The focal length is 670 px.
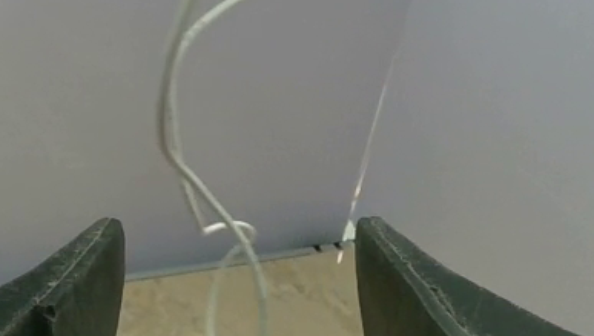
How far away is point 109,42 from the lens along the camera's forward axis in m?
0.625

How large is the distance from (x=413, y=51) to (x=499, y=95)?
0.139 metres

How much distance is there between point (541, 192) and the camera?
61.0 centimetres

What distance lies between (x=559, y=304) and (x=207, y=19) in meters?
0.414

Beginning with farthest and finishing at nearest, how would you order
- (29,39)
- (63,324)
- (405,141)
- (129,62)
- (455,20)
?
(405,141)
(455,20)
(129,62)
(29,39)
(63,324)

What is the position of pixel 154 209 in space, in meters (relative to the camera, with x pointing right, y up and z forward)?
(-0.165, -0.047, 0.755)

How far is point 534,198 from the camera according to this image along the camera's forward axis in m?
0.615

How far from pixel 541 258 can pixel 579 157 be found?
0.333 ft

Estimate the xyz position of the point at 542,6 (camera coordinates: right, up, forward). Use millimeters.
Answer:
(211, 140, 592)

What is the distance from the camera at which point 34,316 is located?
86mm

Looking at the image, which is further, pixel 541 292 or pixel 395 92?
pixel 395 92

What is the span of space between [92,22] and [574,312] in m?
0.498

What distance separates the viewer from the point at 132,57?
643mm

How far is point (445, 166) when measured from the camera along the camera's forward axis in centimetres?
72.1

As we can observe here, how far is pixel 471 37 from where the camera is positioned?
672mm

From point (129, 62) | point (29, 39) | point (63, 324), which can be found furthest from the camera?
point (129, 62)

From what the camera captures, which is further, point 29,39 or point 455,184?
point 455,184

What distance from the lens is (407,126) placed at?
775 millimetres

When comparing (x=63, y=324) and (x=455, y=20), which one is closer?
(x=63, y=324)

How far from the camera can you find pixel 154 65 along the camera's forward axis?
658 mm

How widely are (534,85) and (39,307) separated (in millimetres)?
579

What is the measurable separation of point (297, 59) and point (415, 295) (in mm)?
647

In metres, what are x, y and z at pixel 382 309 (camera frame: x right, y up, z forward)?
(0.015, -0.025, 0.121)
